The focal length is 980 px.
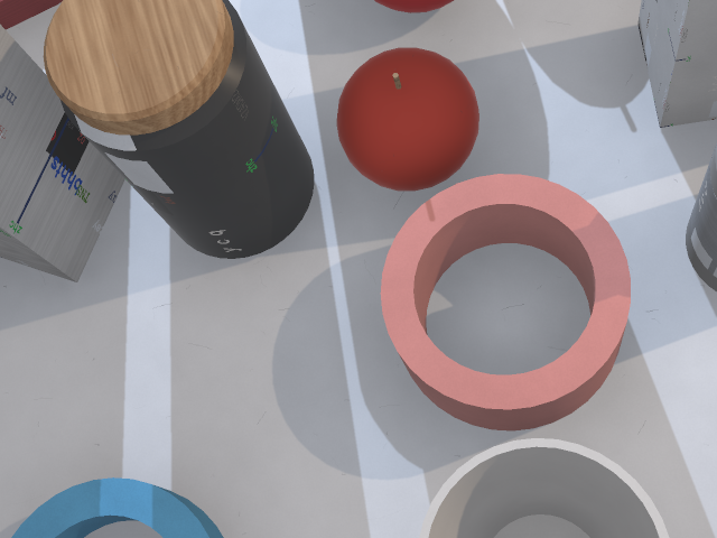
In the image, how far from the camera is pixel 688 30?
39.8 cm

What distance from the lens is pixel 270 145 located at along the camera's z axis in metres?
0.423

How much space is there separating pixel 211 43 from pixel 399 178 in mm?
123

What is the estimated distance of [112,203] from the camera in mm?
515

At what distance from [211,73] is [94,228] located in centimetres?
17.2

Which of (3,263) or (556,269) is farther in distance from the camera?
(3,263)

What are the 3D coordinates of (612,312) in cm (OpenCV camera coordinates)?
(10.4, 1.8, 40.3)

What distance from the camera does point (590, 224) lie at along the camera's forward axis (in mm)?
417

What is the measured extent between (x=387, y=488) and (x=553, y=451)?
0.409ft

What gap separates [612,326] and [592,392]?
4.3cm

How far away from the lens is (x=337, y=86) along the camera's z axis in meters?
0.517

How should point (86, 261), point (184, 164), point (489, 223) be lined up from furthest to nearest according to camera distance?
point (86, 261) → point (489, 223) → point (184, 164)

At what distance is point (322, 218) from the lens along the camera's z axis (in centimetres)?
49.3

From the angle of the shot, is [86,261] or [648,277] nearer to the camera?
[648,277]

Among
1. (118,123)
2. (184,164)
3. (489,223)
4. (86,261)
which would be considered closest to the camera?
(118,123)

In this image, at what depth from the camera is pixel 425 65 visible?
0.444 m

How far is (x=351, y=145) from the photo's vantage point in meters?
0.453

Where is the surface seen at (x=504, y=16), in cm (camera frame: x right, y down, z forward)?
(7.6, -13.2, 51.3)

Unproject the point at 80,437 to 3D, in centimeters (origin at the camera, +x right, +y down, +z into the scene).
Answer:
(-13.5, 8.2, 47.7)

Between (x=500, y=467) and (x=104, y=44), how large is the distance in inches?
8.43

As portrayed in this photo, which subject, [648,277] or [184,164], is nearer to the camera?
[184,164]

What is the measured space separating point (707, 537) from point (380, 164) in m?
0.213

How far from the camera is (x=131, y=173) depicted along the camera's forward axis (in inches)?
15.78
